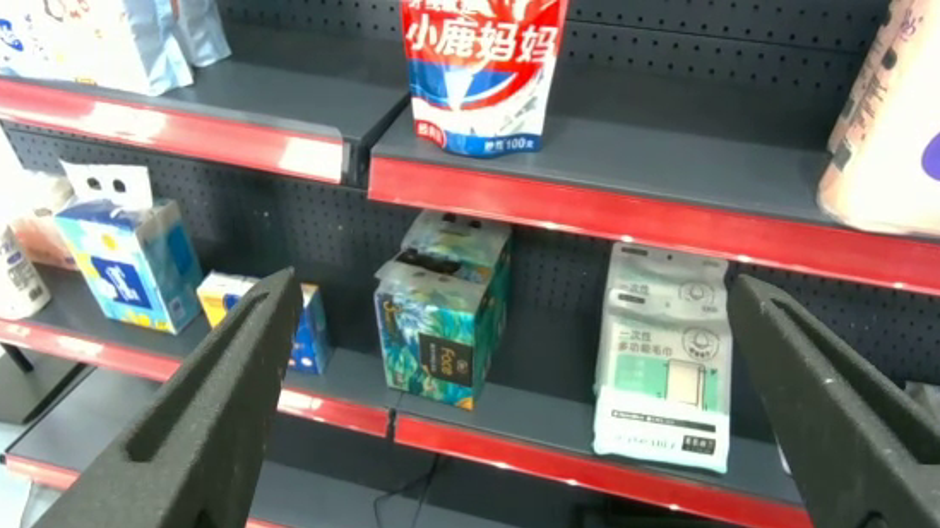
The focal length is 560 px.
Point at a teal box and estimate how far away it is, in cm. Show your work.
Pixel: (129, 246)
Edges: (112, 203), (160, 330)
Apparent size = sqrt((160 - 112)**2 + (330 - 203)**2) = 136 px
Actual size ~ 18.9 cm
Depth = focal length * actual size / apparent size = 560 * 18.9 / 136 = 77.8 cm
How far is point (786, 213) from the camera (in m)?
0.471
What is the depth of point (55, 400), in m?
1.153
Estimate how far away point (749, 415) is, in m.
0.817
